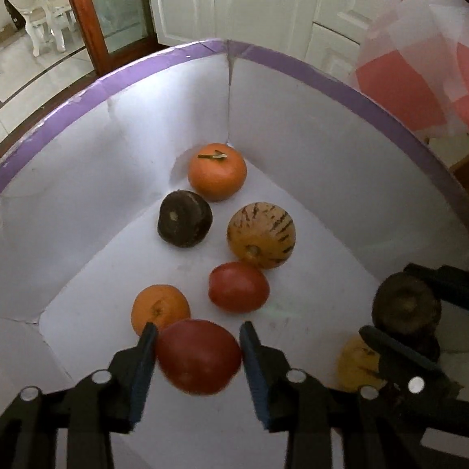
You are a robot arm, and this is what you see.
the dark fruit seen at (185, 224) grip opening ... 3.9 centimeters
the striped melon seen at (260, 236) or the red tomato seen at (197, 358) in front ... The red tomato
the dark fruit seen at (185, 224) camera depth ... 16.9 centimeters
